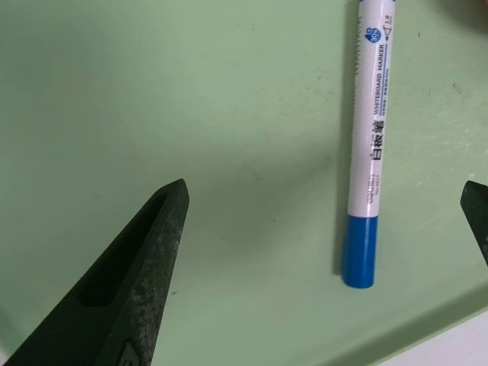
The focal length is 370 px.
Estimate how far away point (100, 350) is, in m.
0.065
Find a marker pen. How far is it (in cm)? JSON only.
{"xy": [371, 139], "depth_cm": 17.3}
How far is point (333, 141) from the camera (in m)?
0.188
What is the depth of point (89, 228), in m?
0.193
